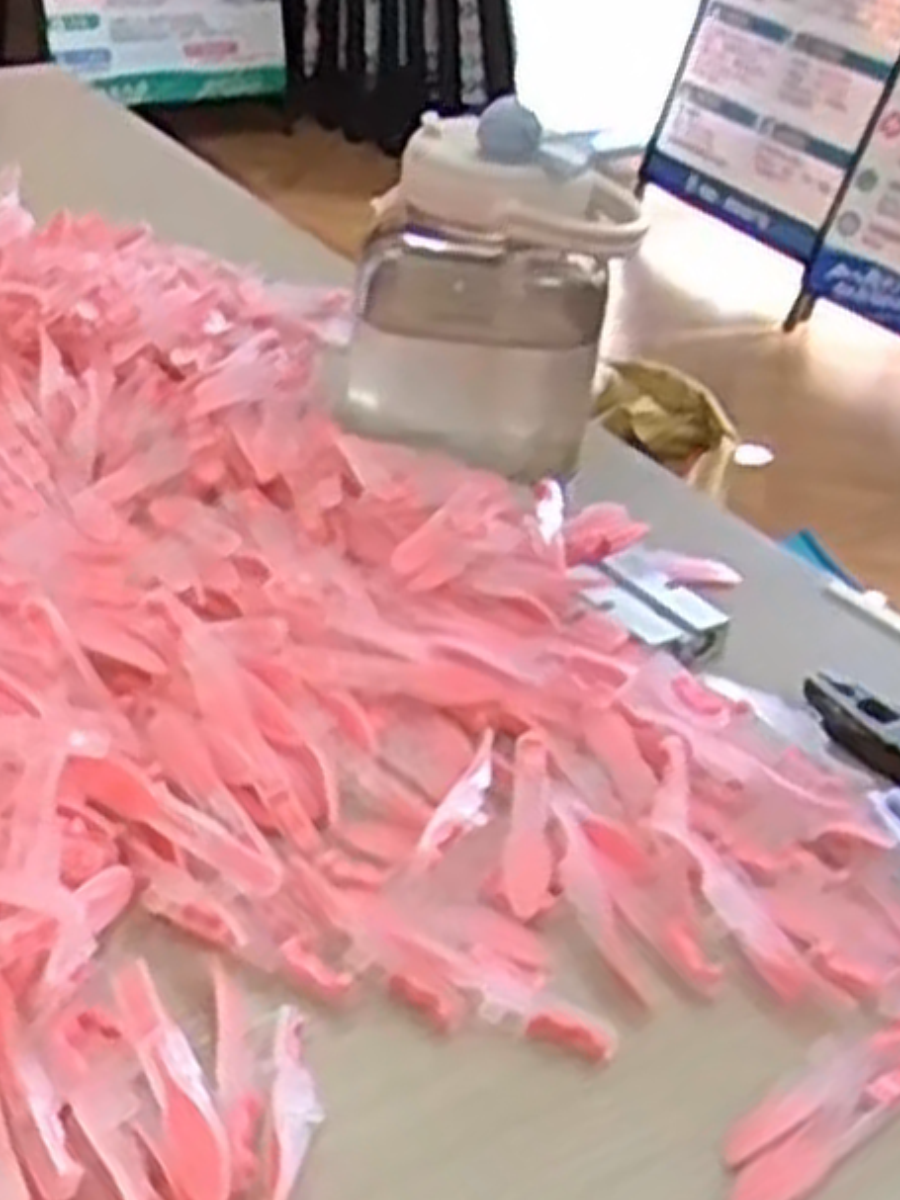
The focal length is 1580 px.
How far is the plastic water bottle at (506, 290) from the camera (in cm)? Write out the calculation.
Endpoints: (514, 96), (408, 445)
Actual size ≈ 16.0 cm
Apparent size = √((514 - 408)² + (445 - 96)²) = 365 px
Depth = focal length × actual size / apparent size = 1580 × 16.0 / 365 = 69.3 cm
